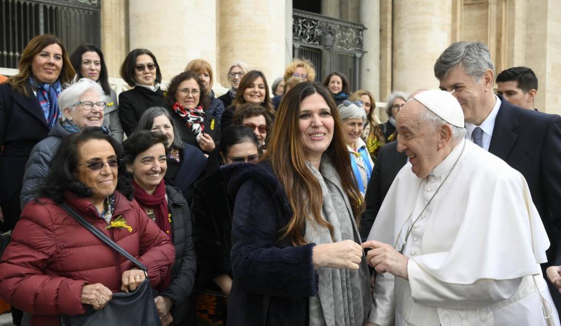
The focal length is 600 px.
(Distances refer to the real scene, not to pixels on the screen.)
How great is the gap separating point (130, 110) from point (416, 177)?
11.2ft

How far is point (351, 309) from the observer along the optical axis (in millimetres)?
2764

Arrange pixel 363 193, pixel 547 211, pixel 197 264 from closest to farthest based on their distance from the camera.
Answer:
pixel 547 211, pixel 197 264, pixel 363 193

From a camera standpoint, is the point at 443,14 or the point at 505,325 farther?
the point at 443,14

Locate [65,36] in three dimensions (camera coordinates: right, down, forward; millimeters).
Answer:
(-3533, -2083, 9859)

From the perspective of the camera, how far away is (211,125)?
578cm

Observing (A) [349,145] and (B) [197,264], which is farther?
(A) [349,145]

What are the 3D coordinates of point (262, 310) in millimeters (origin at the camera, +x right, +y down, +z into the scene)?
(-77, 642, 2605)

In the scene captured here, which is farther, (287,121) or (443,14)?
(443,14)

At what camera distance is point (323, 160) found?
2.95 m

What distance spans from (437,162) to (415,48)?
11753mm

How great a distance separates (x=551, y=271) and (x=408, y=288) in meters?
0.74

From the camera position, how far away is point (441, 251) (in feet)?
8.51

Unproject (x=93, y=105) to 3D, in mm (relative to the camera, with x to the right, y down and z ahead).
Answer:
(-1330, -404, 4250)

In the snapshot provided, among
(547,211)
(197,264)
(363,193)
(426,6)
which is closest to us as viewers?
(547,211)

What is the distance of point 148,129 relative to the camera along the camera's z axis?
466cm

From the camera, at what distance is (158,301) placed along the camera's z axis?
3.71 meters

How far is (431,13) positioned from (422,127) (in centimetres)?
1191

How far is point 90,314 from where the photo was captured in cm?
301

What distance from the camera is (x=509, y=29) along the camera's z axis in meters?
17.8

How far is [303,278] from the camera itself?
96.3 inches

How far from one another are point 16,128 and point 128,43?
5879 millimetres

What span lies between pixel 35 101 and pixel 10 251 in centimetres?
189
